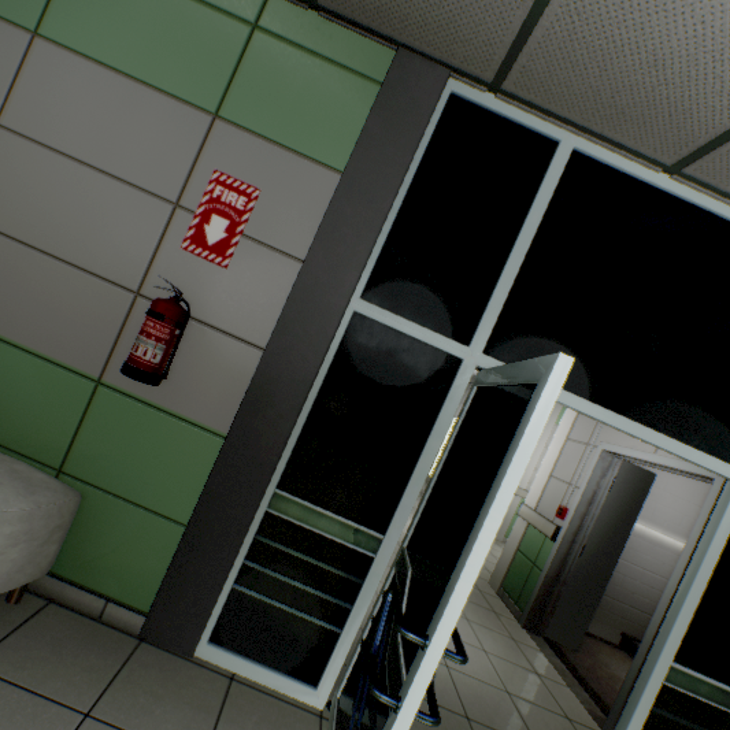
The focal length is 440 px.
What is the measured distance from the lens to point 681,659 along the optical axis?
2399 mm

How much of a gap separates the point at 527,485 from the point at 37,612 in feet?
28.1

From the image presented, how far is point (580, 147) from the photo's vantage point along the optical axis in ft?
7.92

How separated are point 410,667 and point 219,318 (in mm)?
1741

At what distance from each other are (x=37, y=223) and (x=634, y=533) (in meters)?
6.76

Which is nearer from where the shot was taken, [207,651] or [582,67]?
[582,67]

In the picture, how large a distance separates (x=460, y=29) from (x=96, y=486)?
2.81 m

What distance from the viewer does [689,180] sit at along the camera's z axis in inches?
95.2

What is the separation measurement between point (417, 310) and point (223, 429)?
1.19m

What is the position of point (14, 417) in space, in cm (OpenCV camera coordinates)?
(-181, 27, 214)

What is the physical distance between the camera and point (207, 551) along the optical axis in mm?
2170

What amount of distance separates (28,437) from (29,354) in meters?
0.43

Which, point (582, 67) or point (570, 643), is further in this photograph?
point (570, 643)

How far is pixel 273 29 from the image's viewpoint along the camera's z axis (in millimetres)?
2308

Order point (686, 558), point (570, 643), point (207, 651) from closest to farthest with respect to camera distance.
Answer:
point (207, 651) < point (686, 558) < point (570, 643)

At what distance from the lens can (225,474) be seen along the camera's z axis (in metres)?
2.19

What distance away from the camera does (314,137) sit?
2.31 metres

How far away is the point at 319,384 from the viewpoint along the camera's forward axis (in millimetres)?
2272

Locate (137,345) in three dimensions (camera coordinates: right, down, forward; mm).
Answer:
(-1085, -89, 2026)

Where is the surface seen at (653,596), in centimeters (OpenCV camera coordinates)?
(363, 293, 563)

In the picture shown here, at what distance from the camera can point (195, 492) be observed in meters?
2.20

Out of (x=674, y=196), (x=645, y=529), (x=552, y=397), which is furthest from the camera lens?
(x=645, y=529)

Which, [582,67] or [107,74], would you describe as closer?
[582,67]
